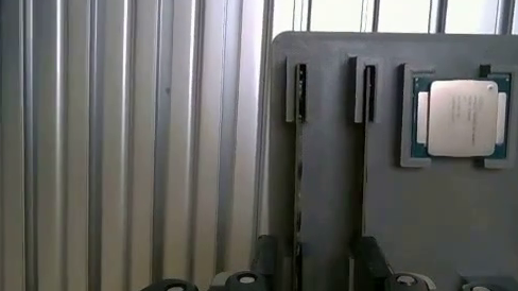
For a two-finger grasp, how wide is the square processor?
Options: 0.014 m | 0.023 m | 0.039 m
0.039 m
Depth estimate for the square processor, please.
Options: 0.361 m | 0.226 m
0.226 m
